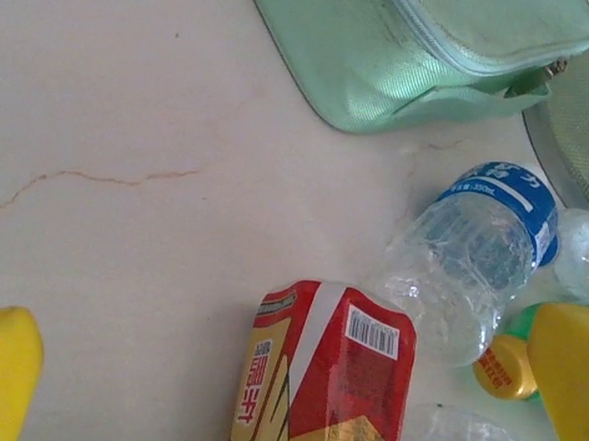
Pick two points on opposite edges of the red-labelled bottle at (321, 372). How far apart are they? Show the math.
Real span ≈ 6.0 cm
Edges: (246, 358), (408, 388)
Span in the image = √((408 - 246)² + (388 - 358)²) = 165 px
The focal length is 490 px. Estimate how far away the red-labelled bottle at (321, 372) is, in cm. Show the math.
Distance from the camera = focal length × real span / span in the image = 490 × 6.0 / 165 = 17.8 cm
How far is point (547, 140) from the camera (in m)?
0.42
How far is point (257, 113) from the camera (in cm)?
27.0
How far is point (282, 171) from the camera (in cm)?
26.3
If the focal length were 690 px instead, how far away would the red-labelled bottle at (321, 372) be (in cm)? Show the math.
Distance from the camera = focal length × real span / span in the image = 690 × 6.0 / 165 = 25.1 cm
